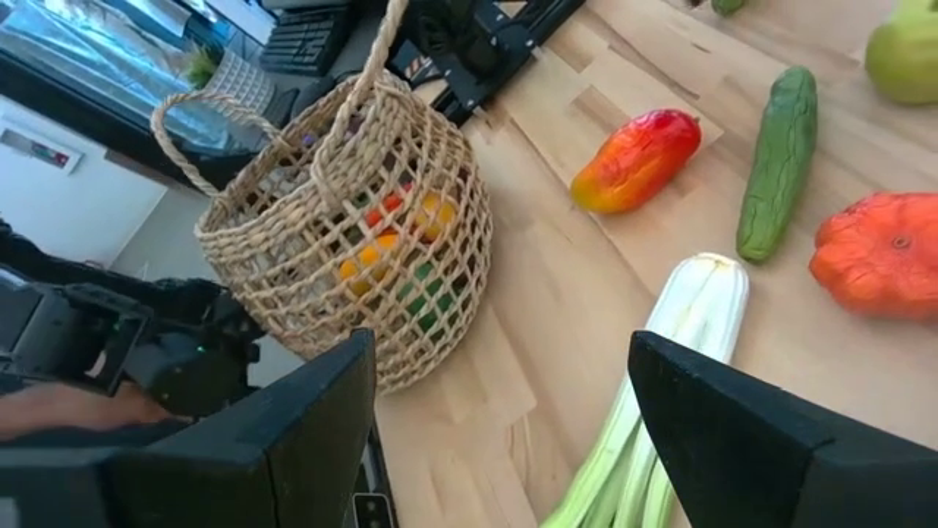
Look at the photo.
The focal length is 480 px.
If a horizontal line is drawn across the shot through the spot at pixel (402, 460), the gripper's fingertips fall above it.
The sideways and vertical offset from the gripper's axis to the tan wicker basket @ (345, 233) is 117 millimeters left and 64 millimeters down.
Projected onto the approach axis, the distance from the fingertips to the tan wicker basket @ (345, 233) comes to 307 millimeters.
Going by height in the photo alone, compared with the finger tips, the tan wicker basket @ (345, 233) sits higher.
